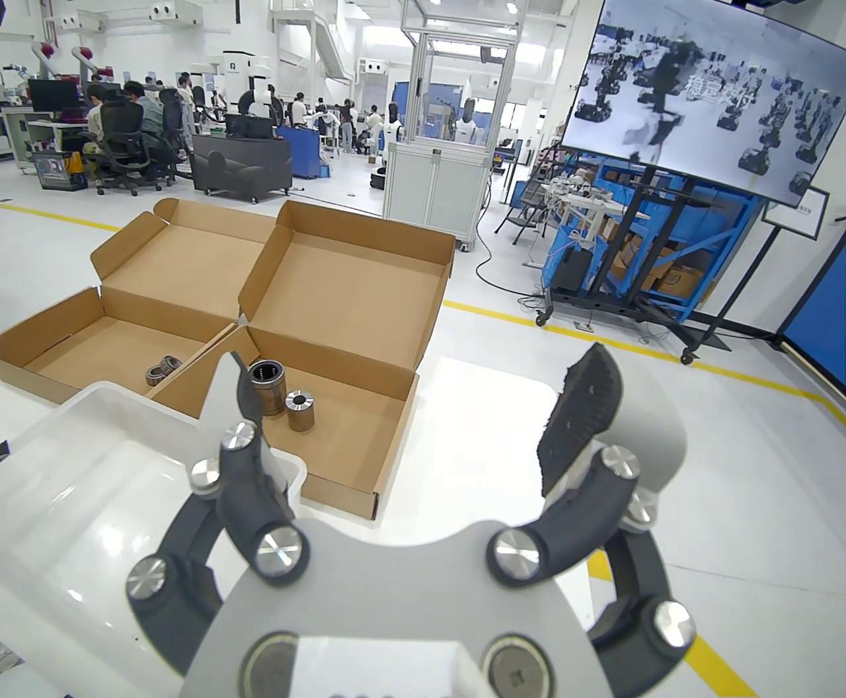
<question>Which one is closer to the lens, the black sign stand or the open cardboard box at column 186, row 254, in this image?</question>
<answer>the open cardboard box</answer>
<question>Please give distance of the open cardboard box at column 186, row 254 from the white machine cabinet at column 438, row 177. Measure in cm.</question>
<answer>262.5 centimetres</answer>
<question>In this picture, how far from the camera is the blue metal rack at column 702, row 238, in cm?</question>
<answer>195.0 centimetres</answer>
